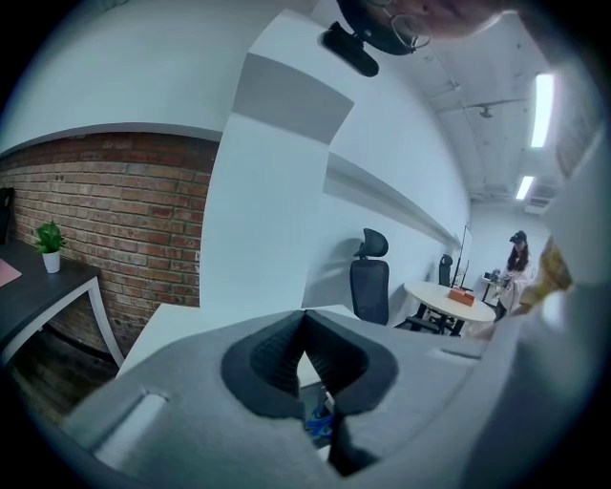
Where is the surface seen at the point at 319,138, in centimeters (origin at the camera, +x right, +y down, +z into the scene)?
(5.6, -42.9, 51.9)

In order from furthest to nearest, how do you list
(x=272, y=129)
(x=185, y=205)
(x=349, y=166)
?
(x=349, y=166)
(x=185, y=205)
(x=272, y=129)

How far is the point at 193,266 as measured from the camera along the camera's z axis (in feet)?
1.923

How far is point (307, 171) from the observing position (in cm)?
53.5

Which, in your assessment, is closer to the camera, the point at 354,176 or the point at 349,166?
the point at 349,166

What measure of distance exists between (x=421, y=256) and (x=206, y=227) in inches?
82.53

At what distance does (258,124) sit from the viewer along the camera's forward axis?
1.391 ft

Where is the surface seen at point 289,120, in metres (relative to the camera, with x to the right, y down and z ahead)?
(-0.060, -0.454, 0.445)

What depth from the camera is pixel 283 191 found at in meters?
0.510

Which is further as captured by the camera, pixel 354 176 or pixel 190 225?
pixel 354 176

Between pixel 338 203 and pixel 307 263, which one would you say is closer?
pixel 307 263

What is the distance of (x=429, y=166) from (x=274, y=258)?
1609 millimetres

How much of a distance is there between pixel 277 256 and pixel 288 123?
1.685 ft

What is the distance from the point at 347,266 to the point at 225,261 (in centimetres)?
77.8

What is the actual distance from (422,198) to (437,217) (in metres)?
0.515

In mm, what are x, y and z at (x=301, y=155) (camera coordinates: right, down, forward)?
(-18, -337, 512)

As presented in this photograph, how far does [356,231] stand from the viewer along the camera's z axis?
95.1 cm

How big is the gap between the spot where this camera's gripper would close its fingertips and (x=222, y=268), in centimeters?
46.9

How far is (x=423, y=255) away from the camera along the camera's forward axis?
1547 millimetres

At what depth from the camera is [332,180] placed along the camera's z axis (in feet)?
2.651

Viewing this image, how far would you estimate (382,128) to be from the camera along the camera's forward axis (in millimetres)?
712

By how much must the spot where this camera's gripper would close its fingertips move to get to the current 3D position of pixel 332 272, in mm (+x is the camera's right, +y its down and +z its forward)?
(169, 152, 820)

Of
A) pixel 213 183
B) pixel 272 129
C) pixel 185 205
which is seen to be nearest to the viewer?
pixel 213 183

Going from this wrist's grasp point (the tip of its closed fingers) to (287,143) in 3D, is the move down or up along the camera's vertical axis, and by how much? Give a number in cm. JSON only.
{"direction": "up", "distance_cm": 42.4}

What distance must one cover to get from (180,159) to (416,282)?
2.328m

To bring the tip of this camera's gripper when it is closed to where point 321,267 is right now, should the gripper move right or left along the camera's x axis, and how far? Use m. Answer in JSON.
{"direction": "right", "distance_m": 0.088}

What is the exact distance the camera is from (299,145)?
1.646ft
